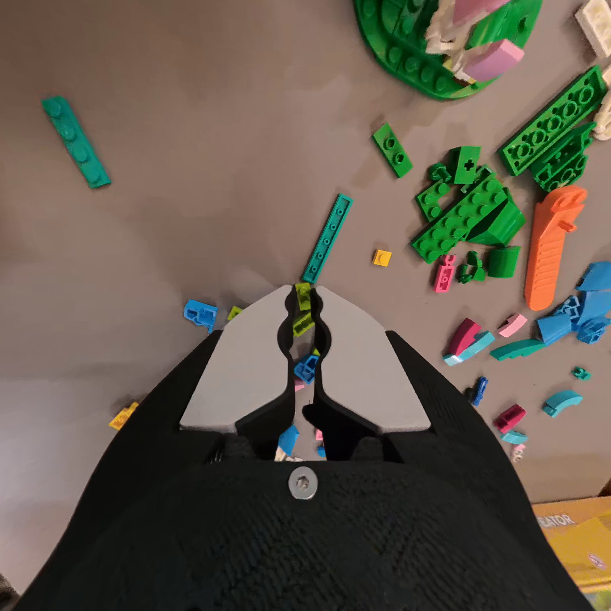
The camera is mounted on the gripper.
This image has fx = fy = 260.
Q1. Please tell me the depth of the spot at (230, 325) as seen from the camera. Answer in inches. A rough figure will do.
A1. About 4 in from the camera.

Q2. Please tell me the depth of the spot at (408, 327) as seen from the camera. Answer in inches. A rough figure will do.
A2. About 7 in from the camera.

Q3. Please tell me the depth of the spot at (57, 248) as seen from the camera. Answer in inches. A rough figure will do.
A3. About 5 in from the camera.

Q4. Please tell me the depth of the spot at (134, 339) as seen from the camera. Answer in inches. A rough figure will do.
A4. About 6 in from the camera.

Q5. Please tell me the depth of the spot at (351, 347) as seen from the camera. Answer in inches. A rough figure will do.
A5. About 3 in from the camera.

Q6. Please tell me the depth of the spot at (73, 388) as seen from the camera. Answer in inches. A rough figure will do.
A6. About 6 in from the camera.

